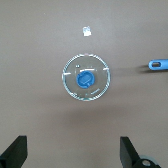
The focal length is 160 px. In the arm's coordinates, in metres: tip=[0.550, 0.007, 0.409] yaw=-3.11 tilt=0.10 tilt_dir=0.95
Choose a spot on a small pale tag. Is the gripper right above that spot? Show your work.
Small pale tag: pixel (86, 30)
Spot straight below the gripper: (88, 78)
Error right in the image ≈ -0.003 m
Error up in the image ≈ 0.166 m
Image right, in the arm's axes = (cos(yaw), sin(yaw)) = (cos(-3.11), sin(-3.11)) = (-1.000, -0.032)
Image up, in the arm's axes = (-sin(yaw), cos(yaw)) = (0.032, -1.000)
Move = error right × image right + error up × image up = -0.003 × (-1.000, -0.032) + 0.166 × (0.032, -1.000) = (0.008, -0.166) m
Goal = tip + move = (0.550, 0.007) + (0.008, -0.166) = (0.558, -0.159) m
Length of the move = √(0.008² + (-0.166)²) = 0.166 m
Lined up (within 0.02 m)? 0.166 ≥ 0.02, so no
